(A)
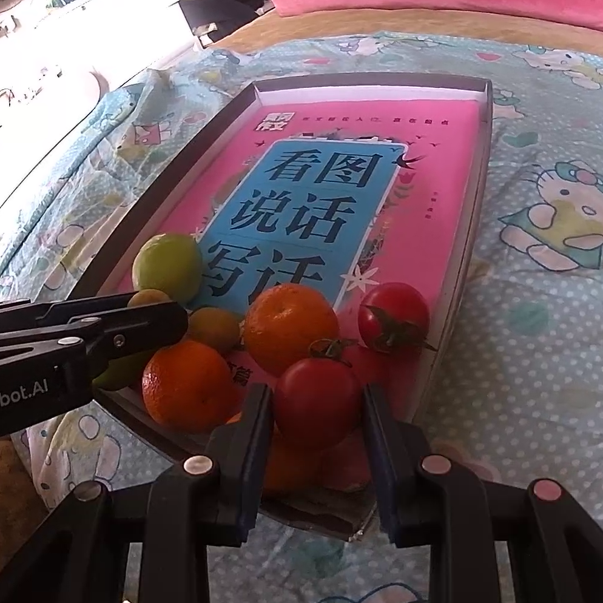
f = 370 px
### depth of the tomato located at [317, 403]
Depth: 107mm.

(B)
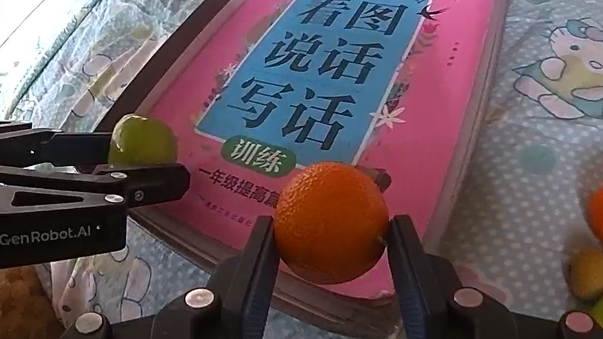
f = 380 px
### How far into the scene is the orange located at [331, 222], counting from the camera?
The depth is 104mm.

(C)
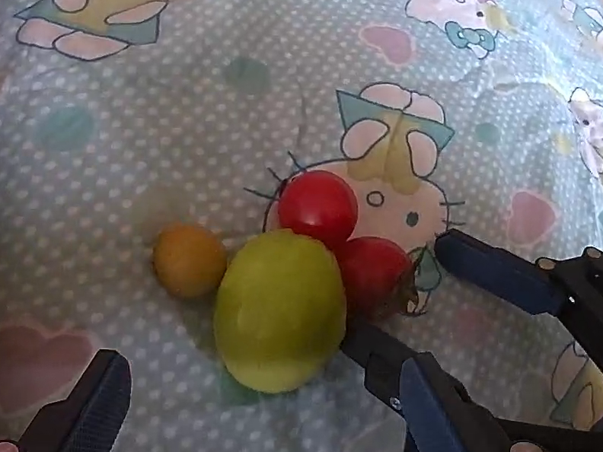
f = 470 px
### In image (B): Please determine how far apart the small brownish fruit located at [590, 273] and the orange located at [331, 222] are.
Close to 125mm.

